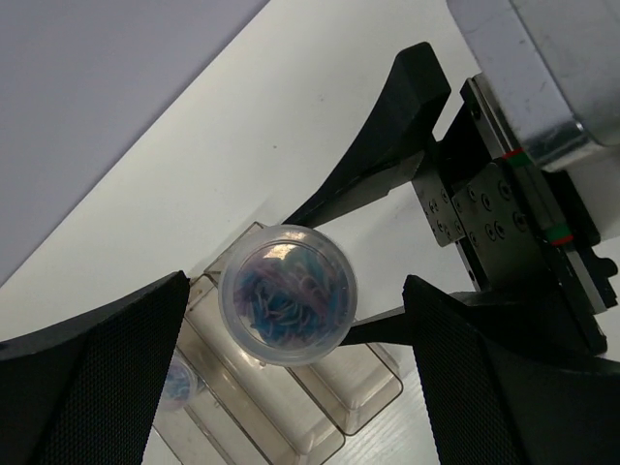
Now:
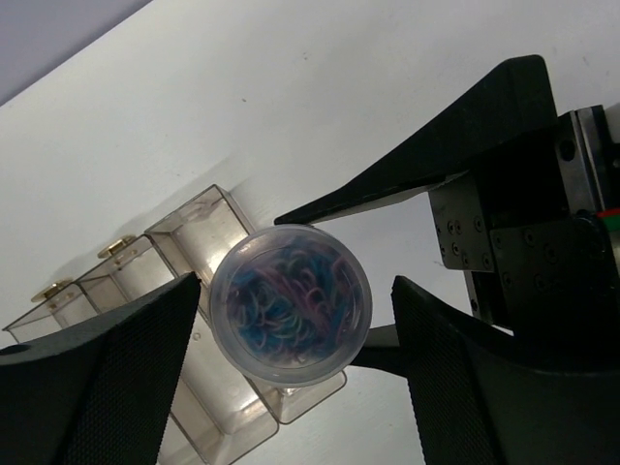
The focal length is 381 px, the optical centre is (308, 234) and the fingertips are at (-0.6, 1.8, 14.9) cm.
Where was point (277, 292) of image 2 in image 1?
[276, 285]
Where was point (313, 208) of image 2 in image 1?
[301, 212]
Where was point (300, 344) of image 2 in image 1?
[305, 328]
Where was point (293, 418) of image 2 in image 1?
[357, 429]
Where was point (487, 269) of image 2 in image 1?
[461, 235]
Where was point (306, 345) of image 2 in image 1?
[311, 329]
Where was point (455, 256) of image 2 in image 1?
[442, 232]
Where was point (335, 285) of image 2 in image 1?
[325, 272]
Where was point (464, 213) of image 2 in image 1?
[434, 190]
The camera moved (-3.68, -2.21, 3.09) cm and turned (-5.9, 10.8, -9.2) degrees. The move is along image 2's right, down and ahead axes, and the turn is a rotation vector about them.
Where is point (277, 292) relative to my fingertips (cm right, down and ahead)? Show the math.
In image 1: (276, 285)
Lens distortion: small
Corrected for the turn = (276, 285) rotated by (5.9, -10.8, 9.2) degrees = (198, 235)
Disparity in x = 198 − 277 = -79 px
Pixels from centre = 198 − 308 = -110 px
Depth = (focal length × move right − pixels from centre × move ahead) / disparity = (381 × (-3.68) − (-110) × 3.09) / (-79) = (-1402.08 − (-339.9)) / (-79) = -1062.18 / (-79) = 13.4 cm
Right of the camera = (x − centre x) × depth / focal length = (277 − 308) × 13.4 / 381 = -1.1 cm
Down from the camera = (y − centre y) × depth / focal length = (292 − 234) × 13.4 / 381 = 2.0 cm
Offset = (right, down, depth) − fingertips = (-1.1, 2.0, 13.4) − (-0.6, 1.8, 14.9) = (-0.5, 0.2, -1.5) cm
Between the fingers? maybe
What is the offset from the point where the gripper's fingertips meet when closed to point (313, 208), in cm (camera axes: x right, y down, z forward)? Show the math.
In image 1: (301, 212)
Lens distortion: small
Corrected for the turn = (301, 212) rotated by (5.9, -10.8, 9.2) degrees = (235, 165)
Disparity in x = 235 − 313 = -78 px
Pixels from centre = 235 − 308 = -73 px
Depth = (focal length × move right − pixels from centre × move ahead) / disparity = (381 × (-3.68) − (-73) × 3.09) / (-78) = (-1402.08 − (-225.57)) / (-78) = -1176.51 / (-78) = 15.1 cm
Right of the camera = (x − centre x) × depth / focal length = (313 − 308) × 15.1 / 381 = 0.2 cm
Down from the camera = (y − centre y) × depth / focal length = (208 − 234) × 15.1 / 381 = -1.0 cm
Offset = (right, down, depth) − fingertips = (0.2, -1.0, 15.1) − (-0.6, 1.8, 14.9) = (0.8, -2.8, 0.2) cm
Between the fingers? no
